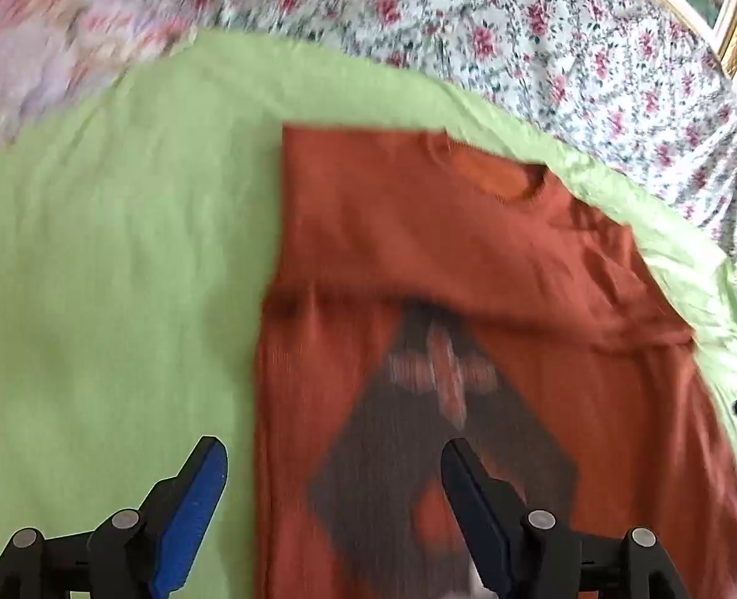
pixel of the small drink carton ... Can't see any small drink carton
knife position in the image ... No knife in view
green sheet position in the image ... 52,299
